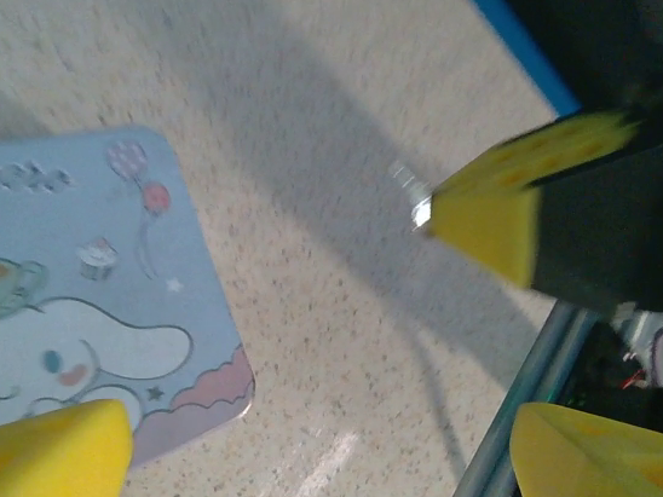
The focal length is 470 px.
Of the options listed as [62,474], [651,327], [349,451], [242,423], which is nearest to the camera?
[62,474]

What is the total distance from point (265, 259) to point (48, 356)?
149 millimetres

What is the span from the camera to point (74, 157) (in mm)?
179

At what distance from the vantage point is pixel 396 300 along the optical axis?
33.3 cm

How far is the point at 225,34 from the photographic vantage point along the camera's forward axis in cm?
32.5

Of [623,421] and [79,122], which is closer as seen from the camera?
[79,122]

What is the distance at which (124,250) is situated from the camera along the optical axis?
179mm

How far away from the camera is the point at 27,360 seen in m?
0.153

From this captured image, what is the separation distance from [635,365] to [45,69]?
0.520 metres

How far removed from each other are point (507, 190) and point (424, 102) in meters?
0.283

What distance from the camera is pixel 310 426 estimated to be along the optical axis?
27.5cm

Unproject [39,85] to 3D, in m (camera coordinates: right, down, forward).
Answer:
(-0.161, -0.090, 0.252)

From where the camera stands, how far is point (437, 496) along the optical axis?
30.5 centimetres

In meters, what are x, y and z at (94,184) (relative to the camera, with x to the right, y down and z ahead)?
(-0.093, -0.025, 0.180)

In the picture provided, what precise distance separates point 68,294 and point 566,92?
56.6 centimetres

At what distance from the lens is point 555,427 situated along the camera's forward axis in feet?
0.258

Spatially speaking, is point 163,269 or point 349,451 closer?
point 163,269

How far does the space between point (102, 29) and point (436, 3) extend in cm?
31.9

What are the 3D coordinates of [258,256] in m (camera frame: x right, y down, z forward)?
(-0.045, 0.005, 0.289)

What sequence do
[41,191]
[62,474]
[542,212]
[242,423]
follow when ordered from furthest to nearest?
[242,423] → [41,191] → [542,212] → [62,474]

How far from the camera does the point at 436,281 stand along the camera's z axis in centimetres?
35.7

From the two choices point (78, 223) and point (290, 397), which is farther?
point (290, 397)

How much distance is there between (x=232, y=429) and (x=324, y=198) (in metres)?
0.160
